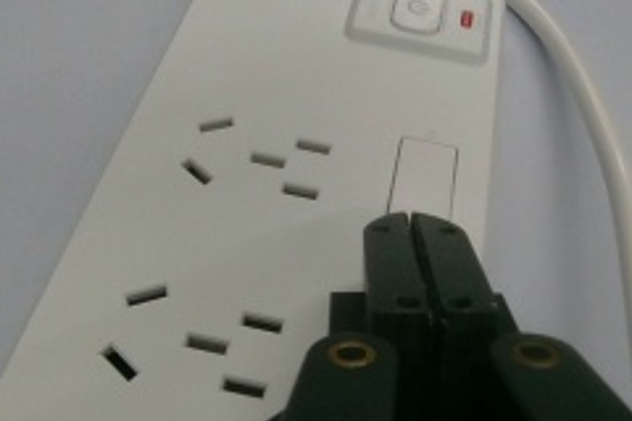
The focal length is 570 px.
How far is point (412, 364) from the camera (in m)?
0.08
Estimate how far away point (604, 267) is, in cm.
15.3
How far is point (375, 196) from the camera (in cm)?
12.8
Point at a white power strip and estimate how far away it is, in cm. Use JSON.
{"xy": [314, 122], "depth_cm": 13.7}
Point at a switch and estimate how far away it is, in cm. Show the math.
Position in the image: (417, 3)
Endpoints: (397, 4), (440, 14)
Apparent size = sqrt((440 - 397)^2 + (14 - 4)^2) = 44 px
True size ≈ 1.2 cm
Distance = focal length * true size / apparent size = 570 * 1.2 / 44 = 15.5 cm
